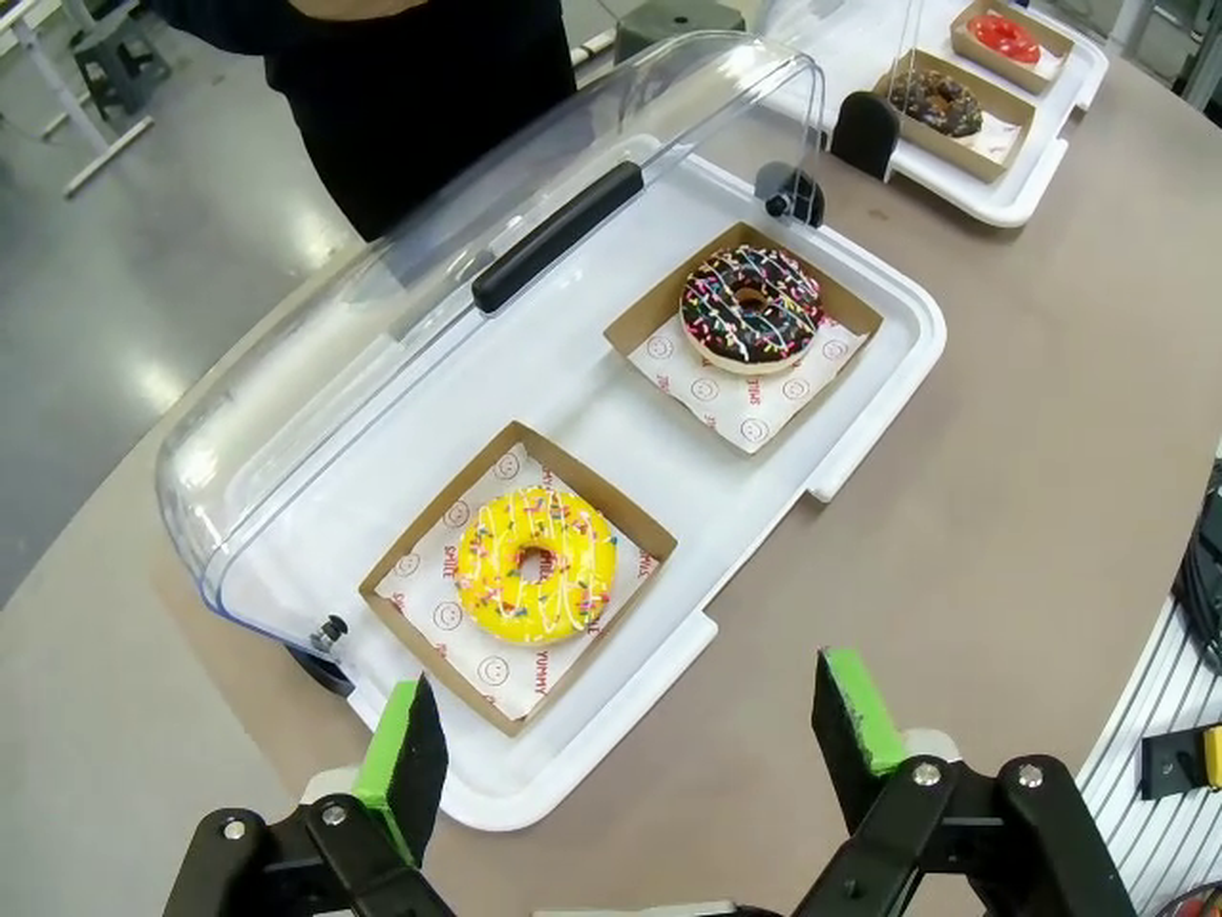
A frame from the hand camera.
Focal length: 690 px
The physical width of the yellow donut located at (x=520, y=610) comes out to 0.089 meters.
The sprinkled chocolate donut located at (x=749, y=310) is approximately 0.089 meters in width.
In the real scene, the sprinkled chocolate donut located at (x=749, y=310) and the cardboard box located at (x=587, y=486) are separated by 0.164 meters, point to point.
